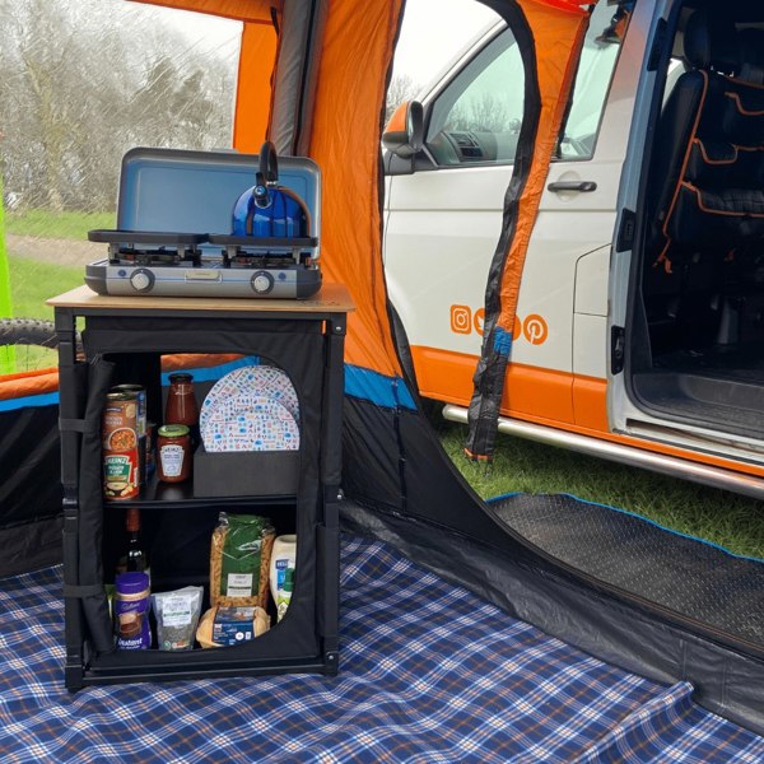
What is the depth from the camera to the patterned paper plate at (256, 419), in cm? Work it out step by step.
Edges: (201, 427), (298, 425)
Physical size across the line of sight ≈ 24.0 cm
Apparent size = √((298 − 201)² + (427 − 425)²) = 97 px
Focal length ≈ 880 px
Distance from the camera = focal length × physical size / apparent size = 880 × 24.0 / 97 = 217.7 cm
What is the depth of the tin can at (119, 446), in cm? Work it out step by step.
Edges: (121, 392), (121, 501)
Physical size across the line of sight ≈ 25.5 cm
Apparent size = 501 − 392 = 109 px
Distance from the camera = focal length × physical size / apparent size = 880 × 25.5 / 109 = 205.9 cm
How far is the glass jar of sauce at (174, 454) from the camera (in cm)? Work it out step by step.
Edges: (174, 423), (174, 483)
Physical size across the line of sight ≈ 14.7 cm
Apparent size = 483 − 423 = 60 px
Distance from the camera = focal length × physical size / apparent size = 880 × 14.7 / 60 = 215.6 cm
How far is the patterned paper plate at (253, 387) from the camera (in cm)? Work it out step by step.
Edges: (201, 407), (299, 404)
Physical size across the line of sight ≈ 24.6 cm
Apparent size = √((299 − 201)² + (407 − 404)²) = 98 px
Distance from the camera = focal length × physical size / apparent size = 880 × 24.6 / 98 = 220.9 cm
